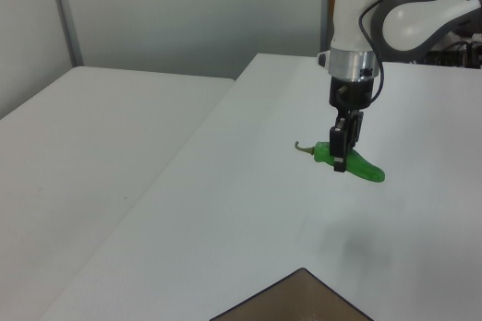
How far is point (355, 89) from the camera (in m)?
0.978
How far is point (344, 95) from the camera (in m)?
0.987
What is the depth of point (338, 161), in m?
1.052
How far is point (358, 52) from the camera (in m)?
0.942
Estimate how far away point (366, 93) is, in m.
0.986
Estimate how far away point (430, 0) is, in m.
0.804
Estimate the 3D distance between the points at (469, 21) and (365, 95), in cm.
22.2
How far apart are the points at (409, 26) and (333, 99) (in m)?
0.216
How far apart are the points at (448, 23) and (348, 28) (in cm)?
17.3
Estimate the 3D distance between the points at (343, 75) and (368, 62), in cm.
4.6
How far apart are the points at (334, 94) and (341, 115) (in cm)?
3.9
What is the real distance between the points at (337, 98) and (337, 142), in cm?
7.8
